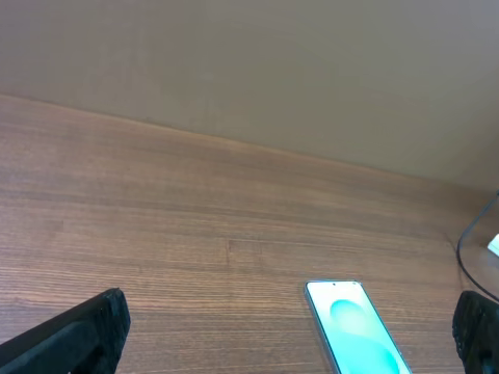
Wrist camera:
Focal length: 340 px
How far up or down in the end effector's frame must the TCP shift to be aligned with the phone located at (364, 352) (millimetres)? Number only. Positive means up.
-194
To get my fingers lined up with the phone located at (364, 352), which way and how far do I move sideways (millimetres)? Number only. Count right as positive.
62
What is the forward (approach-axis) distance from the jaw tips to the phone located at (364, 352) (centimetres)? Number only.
13.6
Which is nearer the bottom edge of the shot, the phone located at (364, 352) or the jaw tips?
the phone located at (364, 352)
